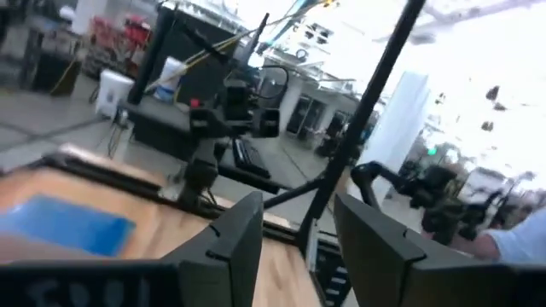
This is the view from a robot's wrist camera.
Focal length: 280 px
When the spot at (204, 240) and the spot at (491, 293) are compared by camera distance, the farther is the spot at (204, 240).
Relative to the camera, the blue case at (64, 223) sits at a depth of 20.1 inches.
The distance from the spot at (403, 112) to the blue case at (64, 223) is 146.3 inches.
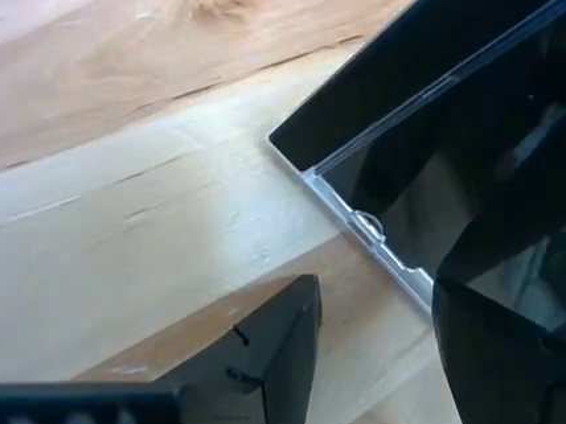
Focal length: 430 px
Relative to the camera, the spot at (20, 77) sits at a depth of 3.8 inches.
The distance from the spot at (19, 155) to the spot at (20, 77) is 0.6 inches.
